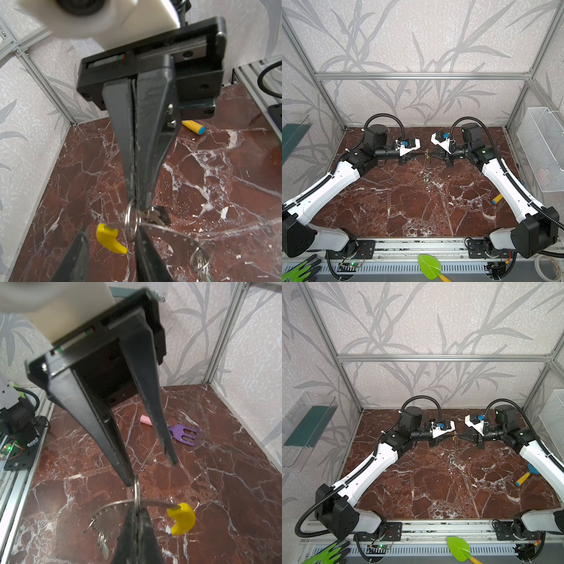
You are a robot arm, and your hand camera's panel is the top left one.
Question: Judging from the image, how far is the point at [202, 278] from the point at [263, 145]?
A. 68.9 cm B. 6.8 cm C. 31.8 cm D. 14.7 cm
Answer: C

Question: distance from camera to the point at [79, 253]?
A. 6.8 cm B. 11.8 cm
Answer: A

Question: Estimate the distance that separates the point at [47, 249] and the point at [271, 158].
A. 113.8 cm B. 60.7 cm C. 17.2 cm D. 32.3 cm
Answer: B

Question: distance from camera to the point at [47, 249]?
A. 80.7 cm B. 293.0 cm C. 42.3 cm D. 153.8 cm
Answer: C

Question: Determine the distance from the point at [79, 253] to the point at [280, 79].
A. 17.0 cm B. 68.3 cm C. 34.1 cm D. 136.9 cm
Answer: B

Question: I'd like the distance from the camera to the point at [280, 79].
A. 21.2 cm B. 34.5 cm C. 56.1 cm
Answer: C

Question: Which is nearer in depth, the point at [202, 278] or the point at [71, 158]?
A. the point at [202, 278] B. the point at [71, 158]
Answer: A

